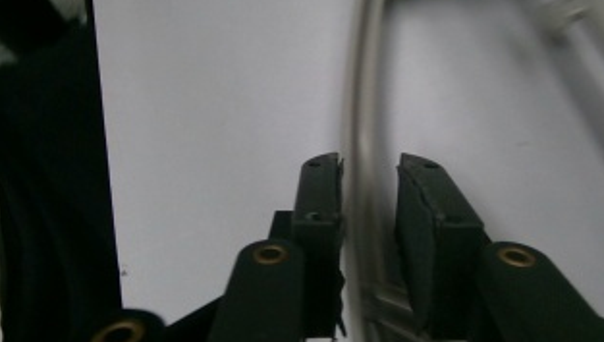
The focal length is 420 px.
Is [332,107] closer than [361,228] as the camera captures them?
No

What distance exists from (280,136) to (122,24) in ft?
0.307

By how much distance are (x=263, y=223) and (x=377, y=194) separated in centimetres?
4.0

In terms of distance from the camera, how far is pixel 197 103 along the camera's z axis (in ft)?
0.515

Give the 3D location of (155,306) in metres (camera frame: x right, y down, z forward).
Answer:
(-0.045, 0.042, 0.135)

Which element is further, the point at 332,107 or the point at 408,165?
the point at 332,107

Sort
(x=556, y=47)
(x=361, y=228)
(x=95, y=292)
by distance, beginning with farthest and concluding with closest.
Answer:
1. (x=95, y=292)
2. (x=556, y=47)
3. (x=361, y=228)

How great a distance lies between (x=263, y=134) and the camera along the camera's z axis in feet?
0.477

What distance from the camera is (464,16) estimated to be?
0.142m

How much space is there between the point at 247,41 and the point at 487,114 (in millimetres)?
91

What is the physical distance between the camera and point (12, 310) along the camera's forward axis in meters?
0.214

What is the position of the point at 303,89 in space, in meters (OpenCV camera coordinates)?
(0.001, -0.029, 0.147)

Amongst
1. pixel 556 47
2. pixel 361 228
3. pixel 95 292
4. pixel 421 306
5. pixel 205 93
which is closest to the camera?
pixel 421 306

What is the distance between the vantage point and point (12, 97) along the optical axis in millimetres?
253

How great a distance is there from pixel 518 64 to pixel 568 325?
103mm

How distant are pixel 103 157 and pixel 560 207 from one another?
0.216m

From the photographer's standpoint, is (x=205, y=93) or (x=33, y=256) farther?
(x=33, y=256)

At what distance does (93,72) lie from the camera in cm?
25.0

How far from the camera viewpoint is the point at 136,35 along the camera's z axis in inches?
6.94

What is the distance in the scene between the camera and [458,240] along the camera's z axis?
0.070m

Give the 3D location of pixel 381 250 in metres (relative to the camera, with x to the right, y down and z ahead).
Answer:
(0.020, 0.020, 0.107)

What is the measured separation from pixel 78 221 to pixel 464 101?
0.659 ft

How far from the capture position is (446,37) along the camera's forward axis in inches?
5.54
